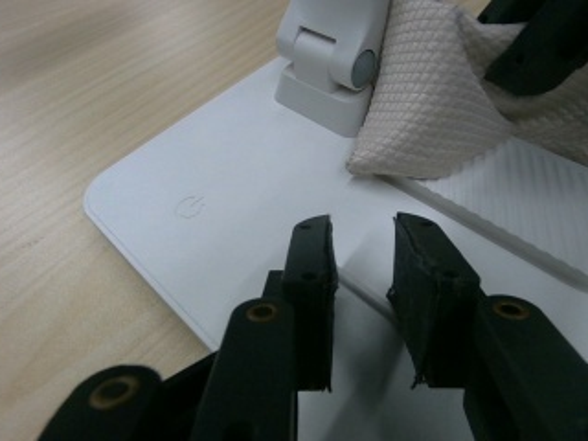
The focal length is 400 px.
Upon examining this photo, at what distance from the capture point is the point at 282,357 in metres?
0.06

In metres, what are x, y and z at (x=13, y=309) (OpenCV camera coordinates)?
(-0.094, 0.030, 0.143)

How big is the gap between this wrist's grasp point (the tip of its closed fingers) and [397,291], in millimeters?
18

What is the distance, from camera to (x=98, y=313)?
0.451ft

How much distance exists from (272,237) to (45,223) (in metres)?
0.10

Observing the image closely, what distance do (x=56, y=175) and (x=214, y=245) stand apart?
0.331ft

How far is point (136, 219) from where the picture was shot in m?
0.14

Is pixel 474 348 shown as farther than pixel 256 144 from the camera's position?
No

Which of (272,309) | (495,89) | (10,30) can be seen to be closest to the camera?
(272,309)

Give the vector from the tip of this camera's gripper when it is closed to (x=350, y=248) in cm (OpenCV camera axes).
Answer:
(-0.3, 0.1, 0.9)

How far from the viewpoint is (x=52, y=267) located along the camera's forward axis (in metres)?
0.15

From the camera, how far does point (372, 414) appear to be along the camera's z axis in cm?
9.3

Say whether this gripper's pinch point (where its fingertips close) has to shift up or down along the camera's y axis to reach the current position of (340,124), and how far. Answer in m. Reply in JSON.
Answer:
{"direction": "up", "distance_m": 0.044}

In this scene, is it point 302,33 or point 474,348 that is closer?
point 474,348

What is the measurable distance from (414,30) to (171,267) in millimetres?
105

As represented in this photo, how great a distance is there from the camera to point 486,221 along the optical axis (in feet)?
0.37

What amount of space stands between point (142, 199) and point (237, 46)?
0.14 metres

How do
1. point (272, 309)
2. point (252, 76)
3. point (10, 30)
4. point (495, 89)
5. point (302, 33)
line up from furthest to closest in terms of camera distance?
point (10, 30), point (252, 76), point (302, 33), point (495, 89), point (272, 309)

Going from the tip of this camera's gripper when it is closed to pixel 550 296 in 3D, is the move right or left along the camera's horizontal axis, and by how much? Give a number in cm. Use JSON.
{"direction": "right", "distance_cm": 4.8}

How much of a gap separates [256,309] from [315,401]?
0.04 metres

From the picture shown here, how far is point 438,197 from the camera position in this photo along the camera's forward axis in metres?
0.12

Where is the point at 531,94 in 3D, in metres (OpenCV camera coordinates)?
(0.076, -0.040, 0.120)

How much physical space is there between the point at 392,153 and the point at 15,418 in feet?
0.44

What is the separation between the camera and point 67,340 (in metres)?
0.13

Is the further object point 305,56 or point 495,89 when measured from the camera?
point 305,56

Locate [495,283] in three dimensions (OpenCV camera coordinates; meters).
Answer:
(0.056, 0.018, 0.106)

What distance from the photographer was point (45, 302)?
0.470 ft
